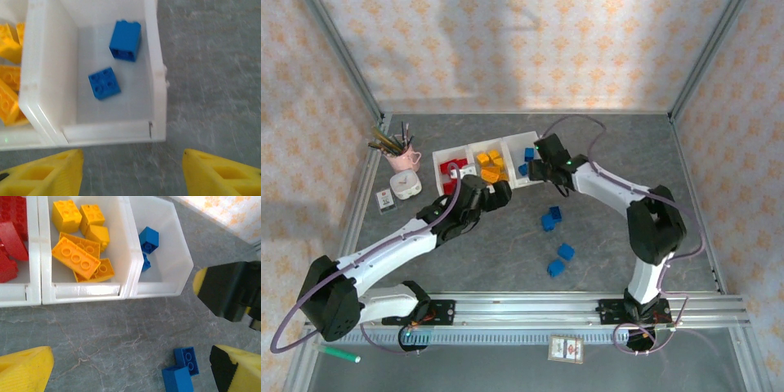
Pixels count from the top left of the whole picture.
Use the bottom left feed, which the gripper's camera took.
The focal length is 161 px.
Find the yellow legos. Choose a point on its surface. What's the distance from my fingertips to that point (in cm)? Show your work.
Where the fingertips would meet: pixel (130, 353), depth ≈ 9.4 cm
Yellow legos: pixel (77, 257), depth ≈ 23.1 cm
Ahead = object depth - fingertip depth = 23.1 - 9.4 = 13.7 cm
Right of the fingertips ≈ -7.4 cm
Down from the fingertips ≈ -8.8 cm
Total distance = sqrt(ahead^2 + right^2 + down^2) = sqrt(13.7^2 + (-7.4)^2 + (-8.8)^2) = 17.9 cm
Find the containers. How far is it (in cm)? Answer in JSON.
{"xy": [129, 265], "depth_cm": 22.5}
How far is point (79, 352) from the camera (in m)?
0.226
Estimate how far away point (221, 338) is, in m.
0.380
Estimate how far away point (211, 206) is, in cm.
53.8
